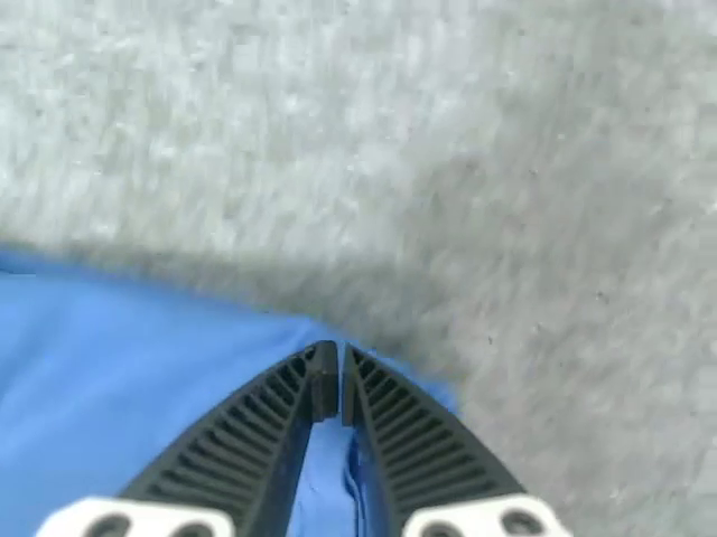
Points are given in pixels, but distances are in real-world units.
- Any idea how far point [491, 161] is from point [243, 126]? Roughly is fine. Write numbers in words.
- Nine centimetres.
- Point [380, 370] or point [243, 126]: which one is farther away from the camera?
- Point [243, 126].
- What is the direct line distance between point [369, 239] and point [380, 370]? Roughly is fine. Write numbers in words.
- Seven centimetres.
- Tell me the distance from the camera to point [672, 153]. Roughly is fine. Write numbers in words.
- Eighteen centimetres.
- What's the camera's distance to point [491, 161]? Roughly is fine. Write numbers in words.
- Eighteen centimetres.
